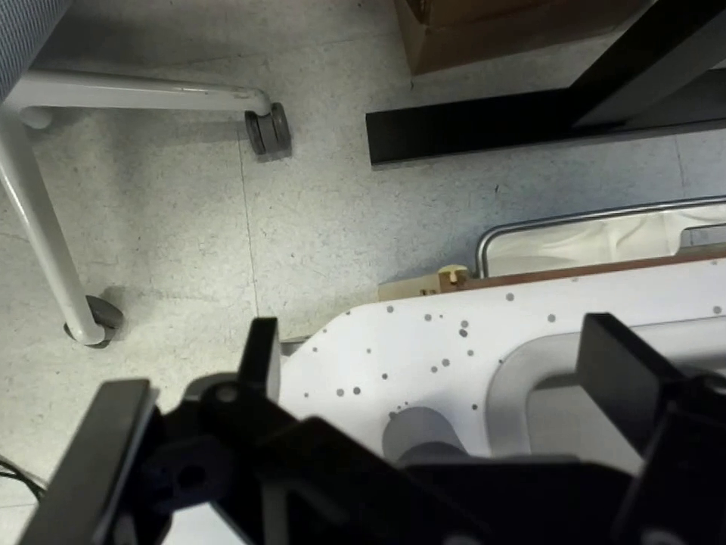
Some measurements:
The depth of the spot at <356, 355> is 8.7 in.
distance from the spot at <414, 163> to the spot at <94, 126> is roughly 18.4 in
Between the spot at <47, 430> and the spot at <457, 423>, the one lying at greater depth is the spot at <47, 430>.
